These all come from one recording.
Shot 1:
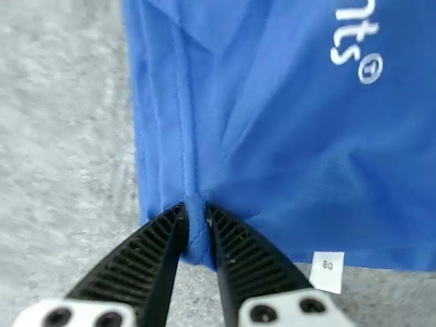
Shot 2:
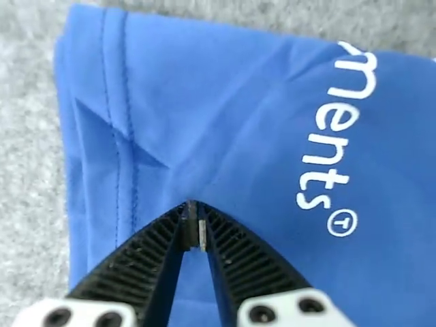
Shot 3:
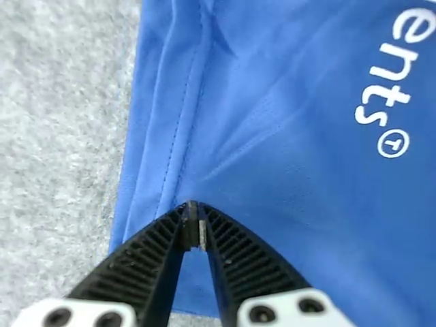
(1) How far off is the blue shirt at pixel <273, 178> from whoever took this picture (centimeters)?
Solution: About 13.2cm.
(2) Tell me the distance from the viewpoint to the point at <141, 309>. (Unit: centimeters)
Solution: About 7.6cm.
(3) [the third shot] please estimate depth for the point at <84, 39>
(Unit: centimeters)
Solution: About 11.7cm.
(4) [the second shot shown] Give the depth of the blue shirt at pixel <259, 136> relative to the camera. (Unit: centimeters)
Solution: About 12.0cm.
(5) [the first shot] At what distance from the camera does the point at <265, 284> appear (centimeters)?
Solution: About 8.5cm.
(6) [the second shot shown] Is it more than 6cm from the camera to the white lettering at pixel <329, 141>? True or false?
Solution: True.
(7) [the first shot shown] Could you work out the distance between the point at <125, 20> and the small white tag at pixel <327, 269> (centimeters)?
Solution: About 16.4cm.
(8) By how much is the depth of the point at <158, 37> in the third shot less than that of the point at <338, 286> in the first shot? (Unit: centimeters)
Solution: 7.1cm.
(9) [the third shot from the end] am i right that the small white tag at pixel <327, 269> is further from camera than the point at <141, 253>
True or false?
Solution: True.
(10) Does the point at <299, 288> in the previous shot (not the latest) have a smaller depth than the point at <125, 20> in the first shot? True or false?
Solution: True.
